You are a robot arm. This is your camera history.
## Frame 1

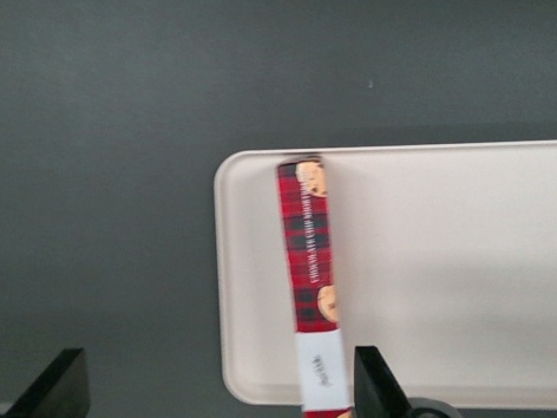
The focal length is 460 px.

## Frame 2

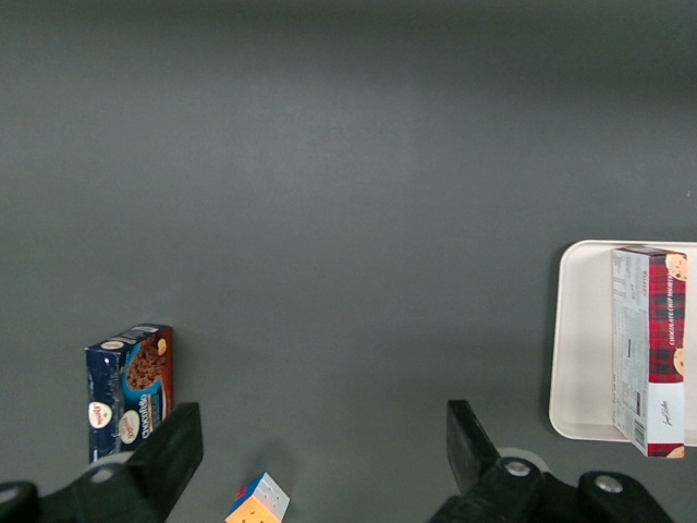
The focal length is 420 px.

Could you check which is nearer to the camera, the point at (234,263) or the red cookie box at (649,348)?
The red cookie box at (649,348)

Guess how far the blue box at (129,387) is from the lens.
52.4 cm

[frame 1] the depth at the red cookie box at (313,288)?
37.9 cm

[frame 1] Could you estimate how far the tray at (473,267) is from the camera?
44.6 cm

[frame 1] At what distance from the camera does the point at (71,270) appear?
46.2 cm

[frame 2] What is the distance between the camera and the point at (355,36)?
54.2 cm

